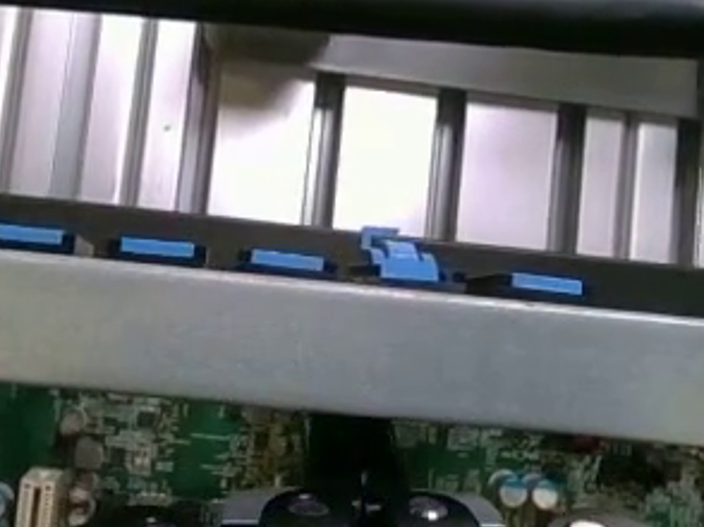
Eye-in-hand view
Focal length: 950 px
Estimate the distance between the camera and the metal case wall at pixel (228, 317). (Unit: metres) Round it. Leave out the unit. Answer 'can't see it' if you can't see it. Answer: 0.12
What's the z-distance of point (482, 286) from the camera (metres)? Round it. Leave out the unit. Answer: 0.15
